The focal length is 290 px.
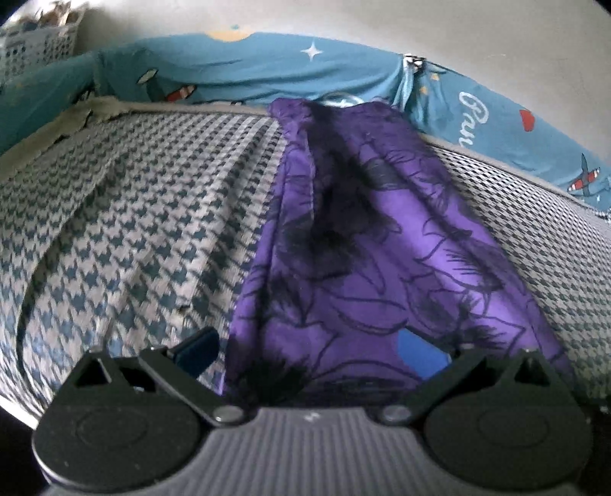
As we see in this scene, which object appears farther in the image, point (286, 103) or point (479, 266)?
point (286, 103)

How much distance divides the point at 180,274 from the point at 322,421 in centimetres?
15.9

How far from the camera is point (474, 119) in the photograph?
48.7 cm

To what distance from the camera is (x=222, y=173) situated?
0.29m

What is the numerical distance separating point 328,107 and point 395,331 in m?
0.39

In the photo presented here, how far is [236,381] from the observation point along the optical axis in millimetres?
126

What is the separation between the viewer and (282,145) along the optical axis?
379 mm

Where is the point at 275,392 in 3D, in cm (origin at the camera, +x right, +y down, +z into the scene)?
(-1.8, 6.3, 12.7)

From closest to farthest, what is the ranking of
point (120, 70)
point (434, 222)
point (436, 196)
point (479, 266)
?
point (479, 266)
point (434, 222)
point (436, 196)
point (120, 70)

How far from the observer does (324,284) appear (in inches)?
7.18

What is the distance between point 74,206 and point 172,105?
0.35 meters

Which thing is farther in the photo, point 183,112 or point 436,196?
point 183,112

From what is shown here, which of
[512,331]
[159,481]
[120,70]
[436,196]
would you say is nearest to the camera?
[159,481]

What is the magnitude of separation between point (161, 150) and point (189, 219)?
0.590 ft

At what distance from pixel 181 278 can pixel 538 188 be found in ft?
2.38

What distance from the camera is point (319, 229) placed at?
0.21m

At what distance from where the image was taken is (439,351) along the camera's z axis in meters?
0.10

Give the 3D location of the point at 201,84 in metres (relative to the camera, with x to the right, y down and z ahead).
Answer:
(-0.224, -0.359, 0.460)

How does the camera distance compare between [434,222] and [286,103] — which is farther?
[286,103]

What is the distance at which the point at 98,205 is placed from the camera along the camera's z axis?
0.739 feet

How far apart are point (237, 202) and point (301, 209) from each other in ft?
0.28

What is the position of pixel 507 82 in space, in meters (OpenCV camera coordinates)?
(0.501, -0.460, 0.491)

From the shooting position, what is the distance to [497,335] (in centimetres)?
16.8
